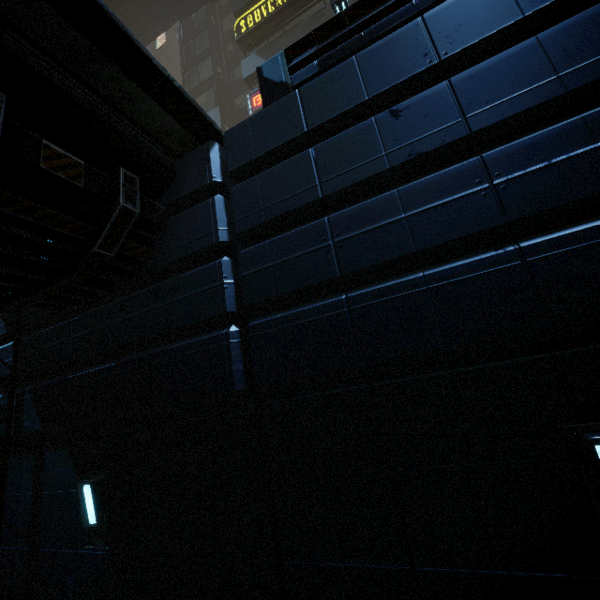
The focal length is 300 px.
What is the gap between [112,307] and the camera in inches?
178

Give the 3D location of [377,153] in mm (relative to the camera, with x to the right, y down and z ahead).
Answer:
(817, -1549, 3168)

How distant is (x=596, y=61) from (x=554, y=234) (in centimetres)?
152

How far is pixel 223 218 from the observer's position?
3994mm

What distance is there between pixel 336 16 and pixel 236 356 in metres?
5.01

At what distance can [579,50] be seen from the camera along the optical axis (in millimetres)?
2557

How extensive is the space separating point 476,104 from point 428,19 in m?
1.26

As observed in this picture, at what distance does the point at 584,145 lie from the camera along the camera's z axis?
7.91 feet

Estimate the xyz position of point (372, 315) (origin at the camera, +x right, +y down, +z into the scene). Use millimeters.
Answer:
(692, 147, 2857)

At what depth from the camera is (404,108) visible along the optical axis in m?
3.14

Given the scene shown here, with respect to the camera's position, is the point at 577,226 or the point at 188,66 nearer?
the point at 577,226

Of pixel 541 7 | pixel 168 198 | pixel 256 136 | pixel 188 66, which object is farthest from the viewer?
pixel 188 66

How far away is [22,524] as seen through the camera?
4750 millimetres

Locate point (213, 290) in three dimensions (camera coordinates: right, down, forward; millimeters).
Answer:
(-1084, -123, 3750)

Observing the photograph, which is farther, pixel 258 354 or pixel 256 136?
pixel 256 136

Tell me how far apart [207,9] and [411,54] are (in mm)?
31250

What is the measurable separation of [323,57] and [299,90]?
3.41ft

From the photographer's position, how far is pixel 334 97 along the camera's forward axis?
11.6 ft

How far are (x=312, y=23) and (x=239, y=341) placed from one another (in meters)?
21.2

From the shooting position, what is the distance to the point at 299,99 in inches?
148

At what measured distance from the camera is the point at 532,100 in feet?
8.64

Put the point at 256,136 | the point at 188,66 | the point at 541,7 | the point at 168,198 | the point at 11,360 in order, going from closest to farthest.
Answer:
the point at 541,7 < the point at 256,136 < the point at 168,198 < the point at 11,360 < the point at 188,66
